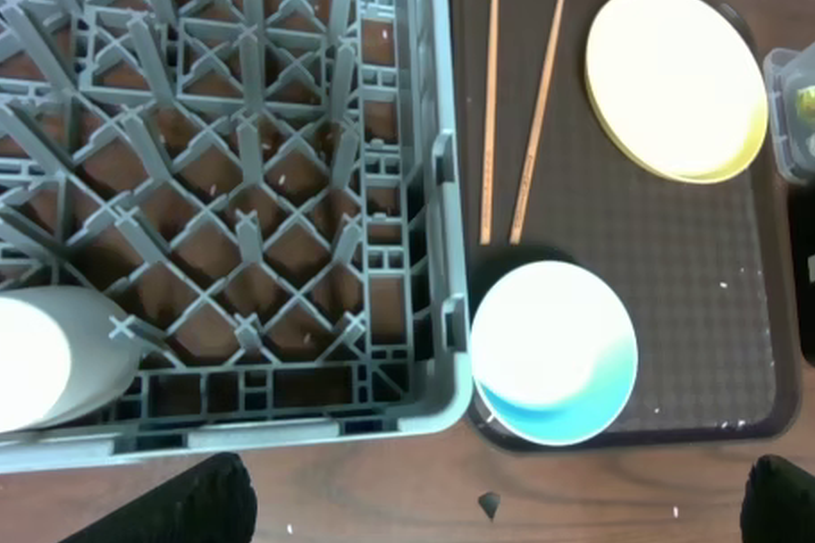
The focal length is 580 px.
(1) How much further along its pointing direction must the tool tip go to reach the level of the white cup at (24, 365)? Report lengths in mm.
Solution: 129
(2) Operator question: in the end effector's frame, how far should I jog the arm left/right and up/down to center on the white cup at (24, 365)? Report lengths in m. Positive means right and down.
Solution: -0.194, 0.064
